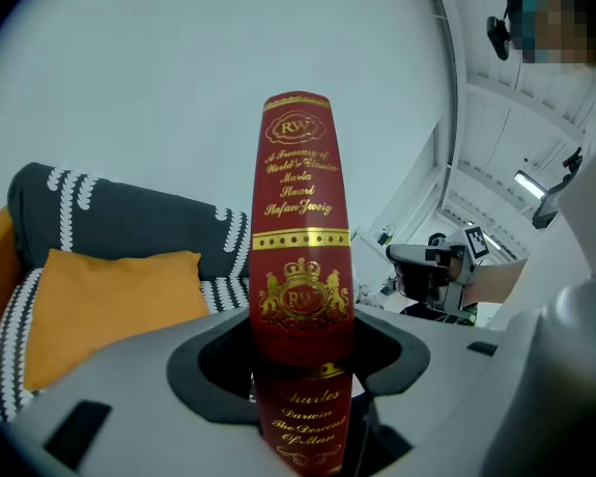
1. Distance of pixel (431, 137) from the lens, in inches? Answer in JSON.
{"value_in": 57.6}
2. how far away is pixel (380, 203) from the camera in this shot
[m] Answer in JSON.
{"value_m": 1.338}
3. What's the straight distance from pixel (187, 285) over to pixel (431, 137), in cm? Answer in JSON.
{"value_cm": 276.3}
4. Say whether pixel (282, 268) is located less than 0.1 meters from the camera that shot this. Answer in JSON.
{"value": true}
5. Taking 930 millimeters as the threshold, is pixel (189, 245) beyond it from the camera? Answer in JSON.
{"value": false}
